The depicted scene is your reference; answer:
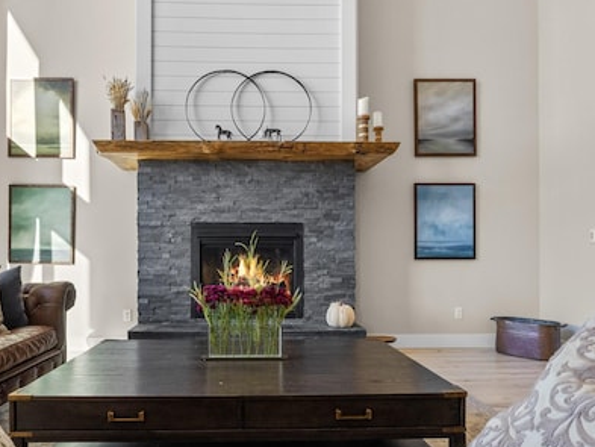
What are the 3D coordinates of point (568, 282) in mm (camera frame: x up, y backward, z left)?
(-553, -4982, -2472)

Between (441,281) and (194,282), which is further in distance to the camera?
(441,281)

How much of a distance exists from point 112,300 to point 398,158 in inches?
124

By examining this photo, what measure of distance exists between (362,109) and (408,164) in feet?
3.34

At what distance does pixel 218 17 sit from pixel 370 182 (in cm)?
210

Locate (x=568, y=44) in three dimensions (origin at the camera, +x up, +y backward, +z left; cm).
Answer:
(161, -509, -245)

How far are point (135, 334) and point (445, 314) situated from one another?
3039 mm

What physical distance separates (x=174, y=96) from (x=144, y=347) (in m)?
2.73

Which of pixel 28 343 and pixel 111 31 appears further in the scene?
pixel 111 31

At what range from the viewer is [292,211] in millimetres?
4790

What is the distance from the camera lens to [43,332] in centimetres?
317

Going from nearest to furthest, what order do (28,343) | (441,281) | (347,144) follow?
1. (28,343)
2. (347,144)
3. (441,281)

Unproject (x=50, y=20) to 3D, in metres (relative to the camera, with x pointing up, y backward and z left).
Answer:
(1.97, -5.02, 2.40)

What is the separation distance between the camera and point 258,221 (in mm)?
4750

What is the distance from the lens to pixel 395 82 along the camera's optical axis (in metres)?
5.39

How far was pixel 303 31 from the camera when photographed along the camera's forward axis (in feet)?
16.1

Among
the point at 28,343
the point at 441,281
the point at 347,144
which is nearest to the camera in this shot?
the point at 28,343

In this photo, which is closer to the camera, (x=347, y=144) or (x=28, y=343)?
(x=28, y=343)

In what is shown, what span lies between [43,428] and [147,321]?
2.86 metres

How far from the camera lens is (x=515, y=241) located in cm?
544

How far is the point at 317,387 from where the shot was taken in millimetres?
1922

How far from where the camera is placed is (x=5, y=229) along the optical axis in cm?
486

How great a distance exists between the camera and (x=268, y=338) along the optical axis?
2458 millimetres
